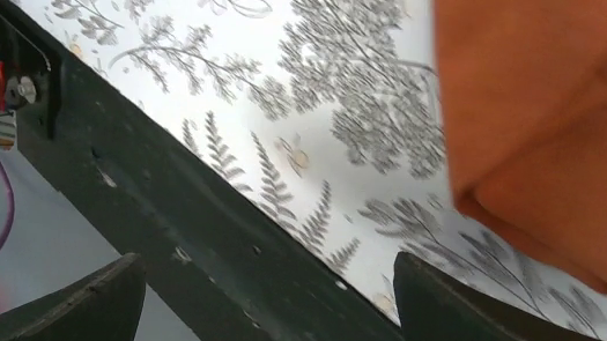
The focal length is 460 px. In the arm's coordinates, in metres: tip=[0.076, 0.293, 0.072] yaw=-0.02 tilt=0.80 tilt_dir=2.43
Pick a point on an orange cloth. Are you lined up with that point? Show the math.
Orange cloth: at (539, 4)
Going straight down, the gripper lands at: (358, 209)
Gap right in the picture ≈ 0.056 m
Gap up in the picture ≈ 0.078 m
Picture right, in the arm's axes = (cos(yaw), sin(yaw)) = (cos(-0.02), sin(-0.02)) = (1.000, -0.020)
Picture up, in the arm's axes = (-sin(yaw), cos(yaw)) = (0.020, 1.000)
Move = gap right × picture right + gap up × picture up = 0.056 × (1.000, -0.020) + 0.078 × (0.020, 1.000) = (0.058, 0.077) m
New position = tip + move = (0.076, 0.293) + (0.058, 0.077) = (0.134, 0.370) m
Length of the move = √(0.058² + 0.077²) = 0.096 m
Lined up (within 0.02 m)? 0.096 ≥ 0.02, so no
